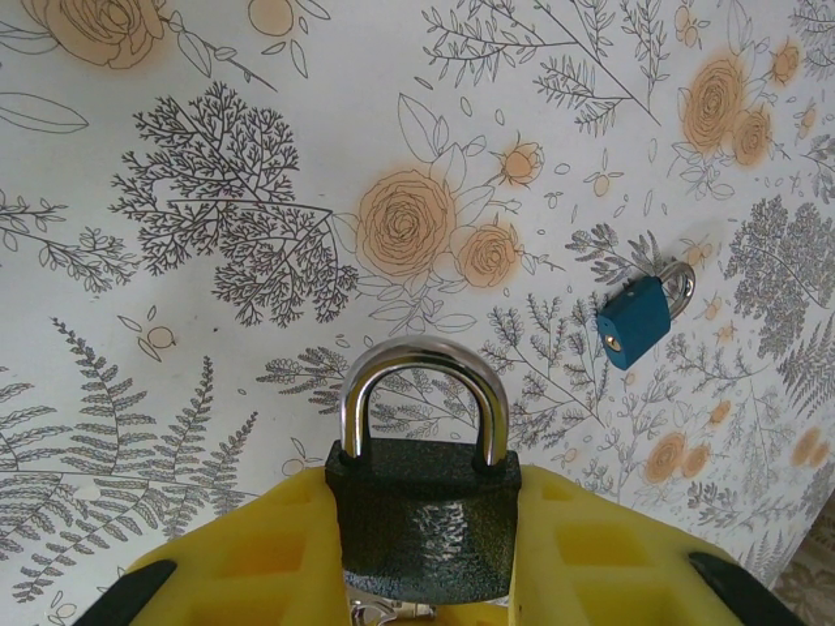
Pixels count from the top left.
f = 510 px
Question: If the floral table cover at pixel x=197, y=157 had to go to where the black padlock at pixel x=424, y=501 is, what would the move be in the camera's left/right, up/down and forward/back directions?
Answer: right 66 mm, then down 76 mm, then back 67 mm

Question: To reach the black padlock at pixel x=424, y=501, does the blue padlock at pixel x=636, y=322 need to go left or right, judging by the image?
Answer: left

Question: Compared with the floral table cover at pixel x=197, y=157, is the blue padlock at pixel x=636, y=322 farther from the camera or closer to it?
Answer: farther

